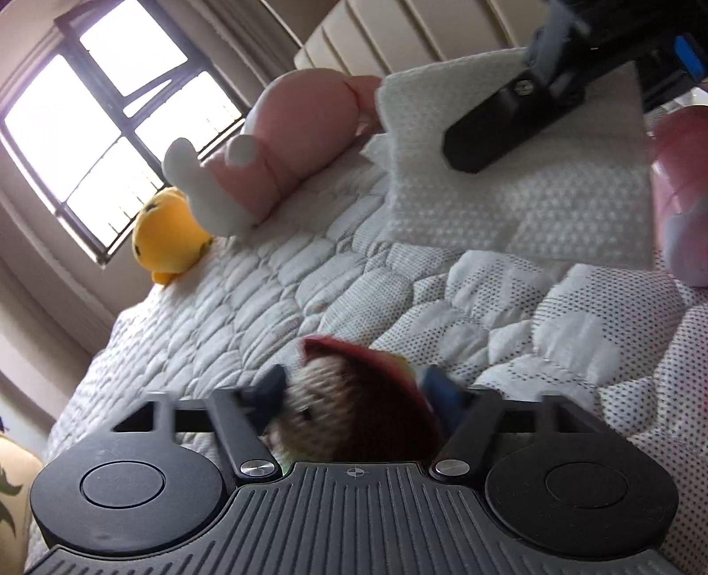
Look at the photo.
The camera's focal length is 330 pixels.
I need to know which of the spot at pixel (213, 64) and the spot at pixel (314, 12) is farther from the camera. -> The spot at pixel (213, 64)
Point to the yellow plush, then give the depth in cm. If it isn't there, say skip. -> (168, 234), 67 cm
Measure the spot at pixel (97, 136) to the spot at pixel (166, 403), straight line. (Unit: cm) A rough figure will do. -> 219 cm
